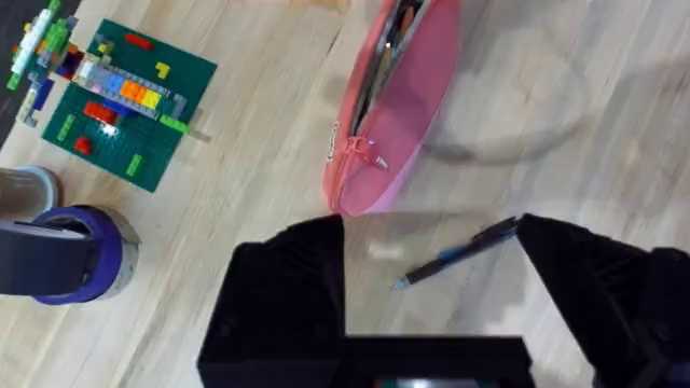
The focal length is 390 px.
Q: Find the depth of point (35, 46).
a. 0.356 m b. 0.605 m
A: a. 0.356 m
Q: Find the depth of the purple tape roll near (109, 254).
a. 0.385 m b. 0.227 m
A: a. 0.385 m
Q: Find the depth of the pen near (458, 253).
a. 0.247 m b. 0.379 m
A: b. 0.379 m
Q: Find the depth of point (35, 265).
a. 0.319 m b. 0.654 m
A: a. 0.319 m
Q: Find the depth of point (155, 164).
a. 0.437 m b. 1.080 m c. 0.278 m d. 0.687 m
A: a. 0.437 m
